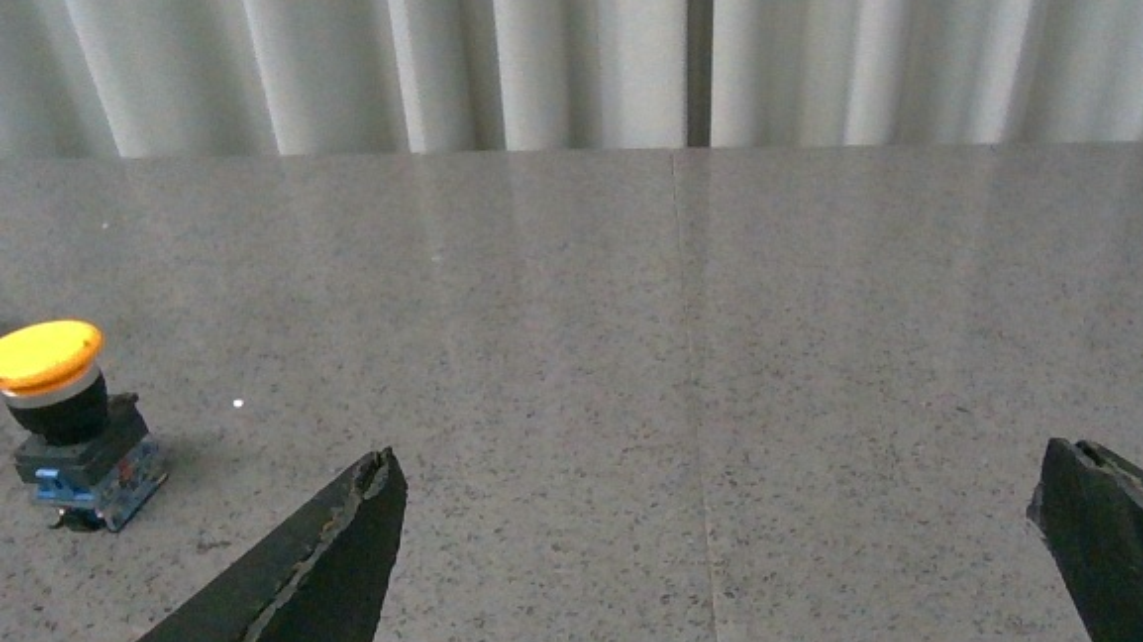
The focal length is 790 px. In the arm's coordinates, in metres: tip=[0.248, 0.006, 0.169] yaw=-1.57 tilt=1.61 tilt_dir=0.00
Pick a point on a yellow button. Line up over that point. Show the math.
Yellow button: at (64, 428)
Spot straight below the gripper: below the picture
Gap right in the picture ≈ -0.211 m
Gap up in the picture ≈ 0.142 m
Picture right, in the arm's axes = (cos(yaw), sin(yaw)) = (cos(-1.57), sin(-1.57)) = (0.001, -1.000)
Picture up, in the arm's axes = (-sin(yaw), cos(yaw)) = (1.000, 0.001)
Move = gap right * picture right + gap up * picture up = -0.211 * (0.001, -1.000) + 0.142 * (1.000, 0.001) = (0.142, 0.211) m
New position = tip + move = (0.248, 0.006) + (0.142, 0.211) = (0.390, 0.217) m
Distance to move = sqrt(0.142^2 + 0.211^2) = 0.254 m
Already lined up (within 0.02 m)? 0.254 >= 0.02, so no
